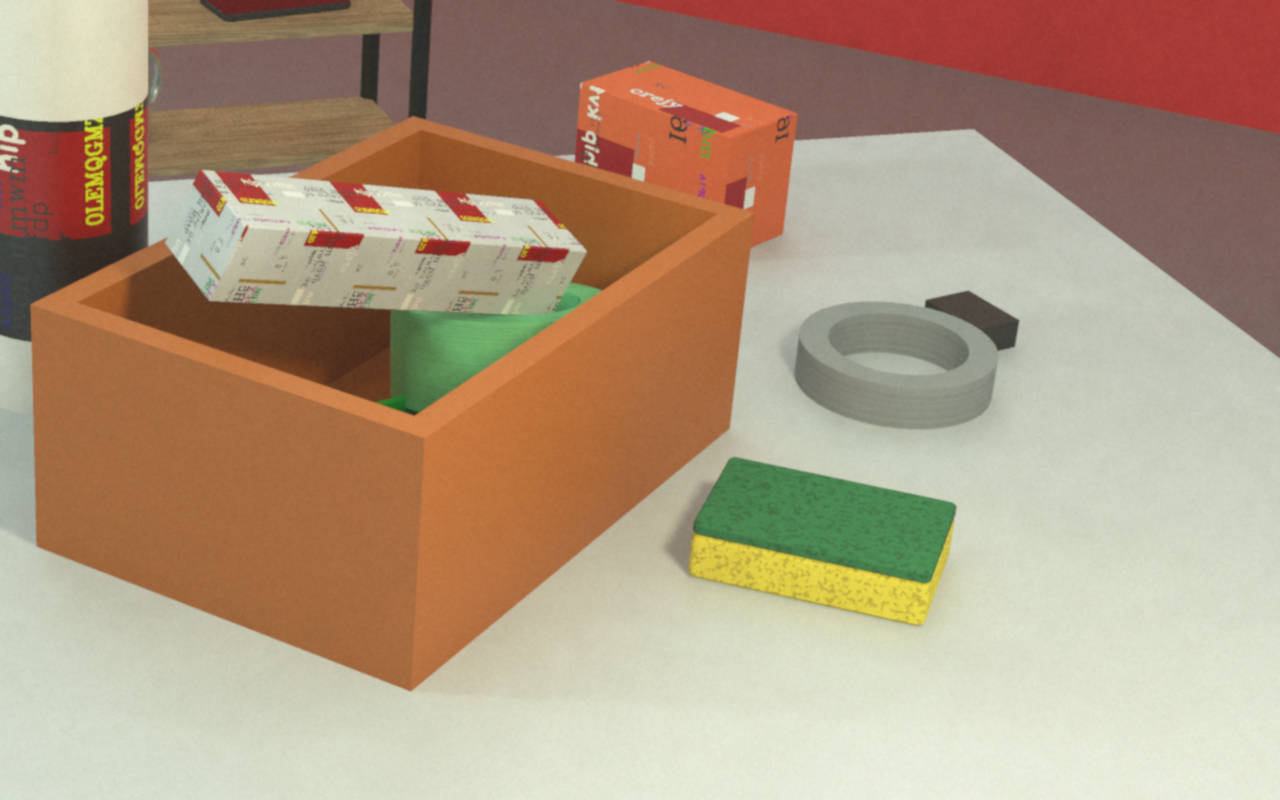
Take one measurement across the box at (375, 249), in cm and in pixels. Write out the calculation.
Physical size ≈ 5.6 cm
Edge pixels: (370, 308), (381, 186)
Size in pixels = √((381 - 370)² + (308 - 186)²) = 122 px
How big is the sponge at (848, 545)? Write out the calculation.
Physical size ≈ 11.4 cm
Edge pixels: (698, 513), (944, 566)
Size in pixels = √((944 - 698)² + (566 - 513)²) = 252 px
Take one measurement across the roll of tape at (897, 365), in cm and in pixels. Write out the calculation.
Physical size ≈ 10.4 cm
Edge pixels: (797, 351), (994, 379)
Size in pixels = √((994 - 797)² + (379 - 351)²) = 199 px
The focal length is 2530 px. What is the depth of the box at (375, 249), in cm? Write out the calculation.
Distance = focal length · physical size / size in pixels = 2530 · 5.6 / 122 = 116.1 cm
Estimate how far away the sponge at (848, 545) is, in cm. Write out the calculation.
Distance = focal length · physical size / size in pixels = 2530 · 11.4 / 252 = 114.5 cm
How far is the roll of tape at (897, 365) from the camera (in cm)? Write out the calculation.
Distance = focal length · physical size / size in pixels = 2530 · 10.4 / 199 = 132.2 cm
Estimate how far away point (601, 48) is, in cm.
446.8
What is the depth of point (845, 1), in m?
4.558
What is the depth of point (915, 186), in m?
1.628
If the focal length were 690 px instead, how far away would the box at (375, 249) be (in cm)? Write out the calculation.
Distance = focal length · physical size / size in pixels = 690 · 5.6 / 122 = 31.7 cm
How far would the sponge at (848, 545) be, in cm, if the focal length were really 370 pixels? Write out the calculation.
Distance = focal length · physical size / size in pixels = 370 · 11.4 / 252 = 16.7 cm
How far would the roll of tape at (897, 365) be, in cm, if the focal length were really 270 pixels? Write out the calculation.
Distance = focal length · physical size / size in pixels = 270 · 10.4 / 199 = 14.1 cm
